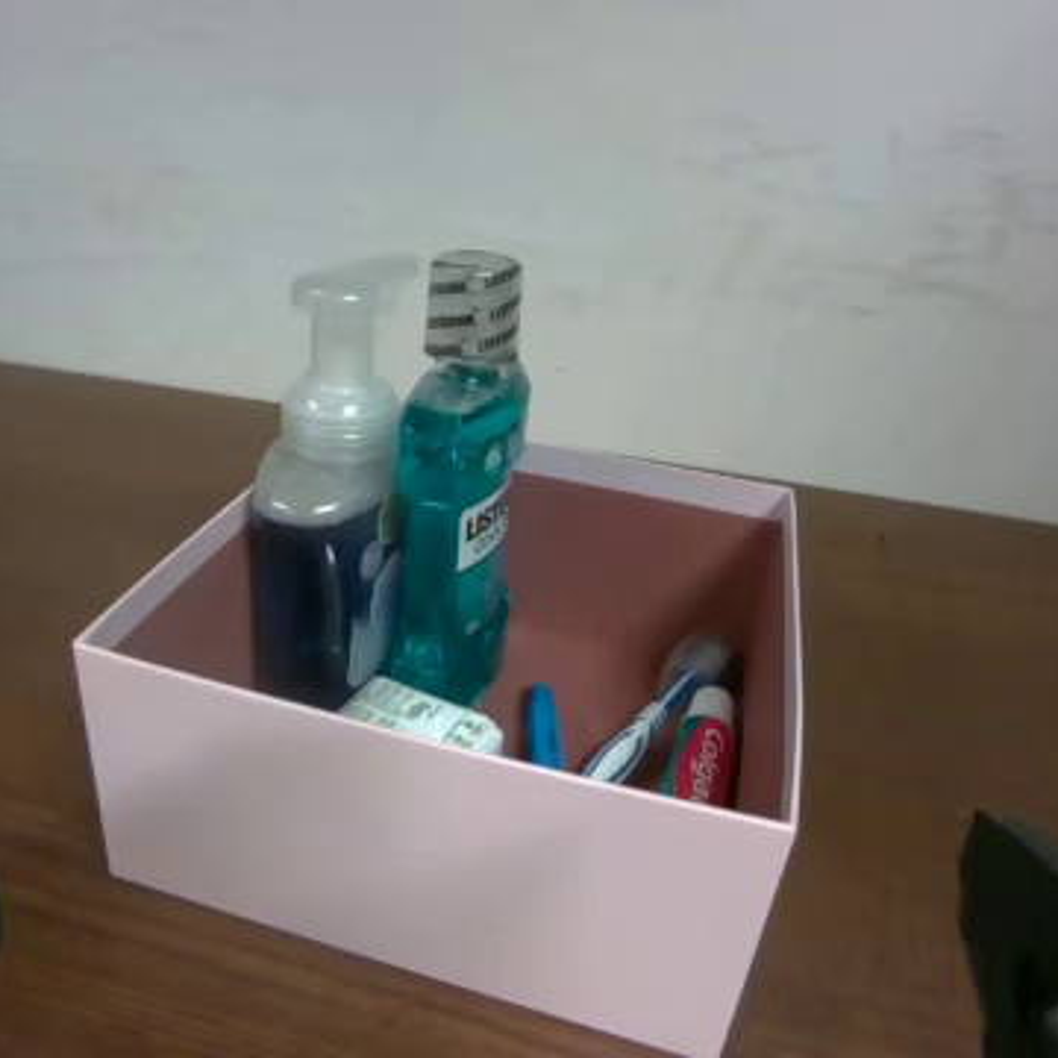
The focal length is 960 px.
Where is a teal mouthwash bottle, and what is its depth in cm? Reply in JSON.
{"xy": [465, 412], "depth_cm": 31.5}
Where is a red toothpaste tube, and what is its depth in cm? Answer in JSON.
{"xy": [700, 774], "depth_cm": 34.2}
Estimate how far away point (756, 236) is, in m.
0.550
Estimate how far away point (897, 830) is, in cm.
34.7
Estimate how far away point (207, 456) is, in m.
0.585
